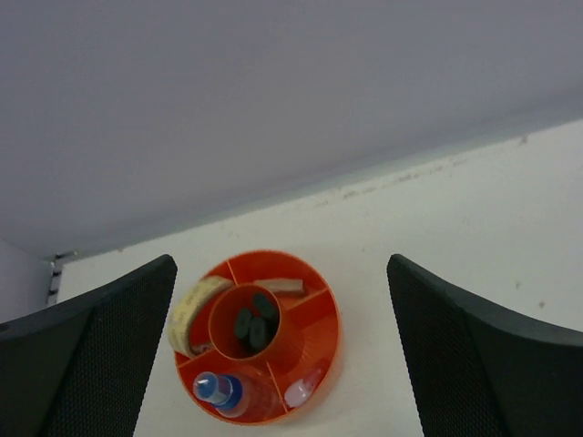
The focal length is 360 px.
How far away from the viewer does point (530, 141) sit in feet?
1.468

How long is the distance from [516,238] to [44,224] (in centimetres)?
58.3

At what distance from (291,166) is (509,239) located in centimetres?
27.2

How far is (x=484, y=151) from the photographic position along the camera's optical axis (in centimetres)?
45.5

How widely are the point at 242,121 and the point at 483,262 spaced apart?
304mm

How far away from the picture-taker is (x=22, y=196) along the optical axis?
41.6cm

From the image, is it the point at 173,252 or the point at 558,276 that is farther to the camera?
the point at 173,252

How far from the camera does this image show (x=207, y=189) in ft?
1.559

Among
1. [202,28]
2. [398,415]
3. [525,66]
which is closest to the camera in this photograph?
[202,28]

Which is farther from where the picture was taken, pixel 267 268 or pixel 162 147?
pixel 162 147

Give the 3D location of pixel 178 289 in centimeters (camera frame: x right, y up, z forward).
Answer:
(-14.9, -8.5, 44.7)

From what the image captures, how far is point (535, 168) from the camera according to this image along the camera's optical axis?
1.399 ft

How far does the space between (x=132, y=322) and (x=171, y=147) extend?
0.326 m

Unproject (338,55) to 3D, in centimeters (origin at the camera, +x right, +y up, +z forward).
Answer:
(4.0, 16.1, 34.5)

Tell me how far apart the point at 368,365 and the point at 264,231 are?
0.673 feet

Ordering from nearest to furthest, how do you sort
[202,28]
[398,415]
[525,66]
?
[202,28] → [398,415] → [525,66]

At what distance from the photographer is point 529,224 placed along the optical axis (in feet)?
1.290

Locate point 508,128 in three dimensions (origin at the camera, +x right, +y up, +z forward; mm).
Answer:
(282, 123, 469)

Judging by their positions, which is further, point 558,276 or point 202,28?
point 558,276

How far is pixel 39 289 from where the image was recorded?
51.0cm

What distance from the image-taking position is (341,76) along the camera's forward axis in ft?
1.198

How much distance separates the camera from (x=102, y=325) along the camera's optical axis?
0.094 metres

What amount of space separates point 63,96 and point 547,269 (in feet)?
1.655
